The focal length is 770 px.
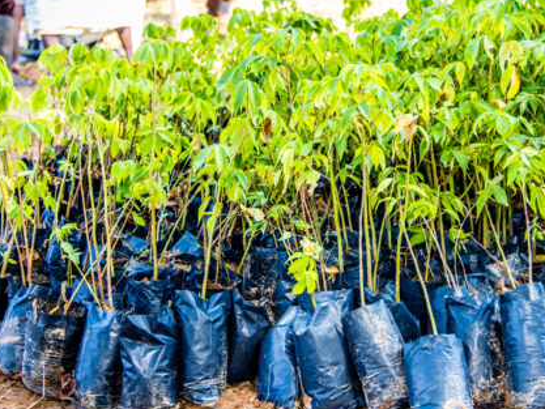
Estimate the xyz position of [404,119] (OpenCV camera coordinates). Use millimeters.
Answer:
(342, -220, 1971)

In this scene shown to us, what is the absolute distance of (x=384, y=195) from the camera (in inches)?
101

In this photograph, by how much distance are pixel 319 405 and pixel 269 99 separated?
955 mm

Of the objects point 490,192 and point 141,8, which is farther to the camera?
point 141,8

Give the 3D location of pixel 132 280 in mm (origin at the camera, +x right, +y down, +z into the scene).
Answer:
(-458, 249, 2559)

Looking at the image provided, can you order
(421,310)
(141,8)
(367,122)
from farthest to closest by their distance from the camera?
(141,8) > (421,310) > (367,122)

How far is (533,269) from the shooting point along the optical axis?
2.57m

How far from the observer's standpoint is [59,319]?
244 cm

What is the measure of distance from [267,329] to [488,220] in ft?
2.85

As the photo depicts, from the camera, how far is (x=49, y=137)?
7.69 ft

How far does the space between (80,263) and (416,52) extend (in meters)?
1.42

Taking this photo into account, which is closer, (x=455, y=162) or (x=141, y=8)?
(x=455, y=162)

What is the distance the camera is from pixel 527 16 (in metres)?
2.33

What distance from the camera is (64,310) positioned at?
2524mm

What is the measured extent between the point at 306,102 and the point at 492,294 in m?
0.81

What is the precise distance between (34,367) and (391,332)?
3.67ft

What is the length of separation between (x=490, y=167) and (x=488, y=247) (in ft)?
0.91

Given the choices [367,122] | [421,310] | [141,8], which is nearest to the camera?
[367,122]

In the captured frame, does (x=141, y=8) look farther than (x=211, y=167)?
Yes

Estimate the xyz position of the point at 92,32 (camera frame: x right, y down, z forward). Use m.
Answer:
(-1.09, -1.05, 4.73)

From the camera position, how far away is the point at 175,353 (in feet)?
7.82

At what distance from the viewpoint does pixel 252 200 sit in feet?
8.76

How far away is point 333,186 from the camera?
90.3 inches
